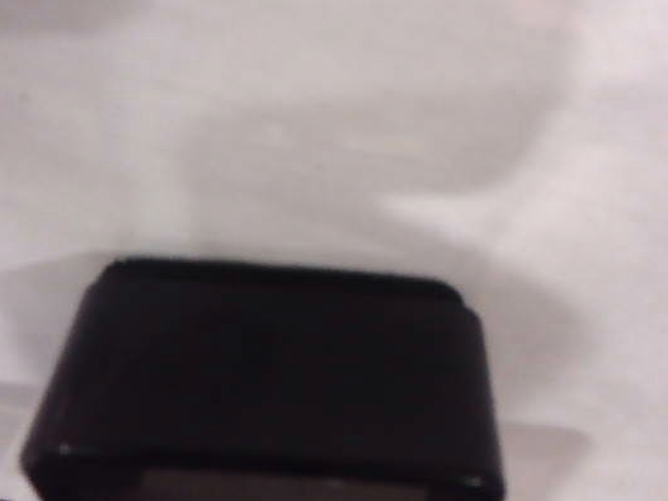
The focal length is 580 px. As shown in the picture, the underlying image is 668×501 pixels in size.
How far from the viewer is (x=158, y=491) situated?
0.08 m

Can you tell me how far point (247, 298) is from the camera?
0.09 metres

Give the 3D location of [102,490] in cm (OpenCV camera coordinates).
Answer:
(-3.1, 3.2, 7.8)

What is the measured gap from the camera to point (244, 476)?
76mm

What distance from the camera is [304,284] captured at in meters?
0.09

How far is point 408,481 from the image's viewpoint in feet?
0.24

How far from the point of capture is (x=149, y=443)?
0.248ft

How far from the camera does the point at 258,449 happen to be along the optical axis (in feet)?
0.25

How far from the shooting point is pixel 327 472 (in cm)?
7.5

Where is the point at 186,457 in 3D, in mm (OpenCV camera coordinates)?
(-19, 27, 75)

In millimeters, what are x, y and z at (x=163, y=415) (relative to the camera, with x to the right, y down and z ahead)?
(-23, 22, 77)

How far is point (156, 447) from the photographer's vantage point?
0.07 metres
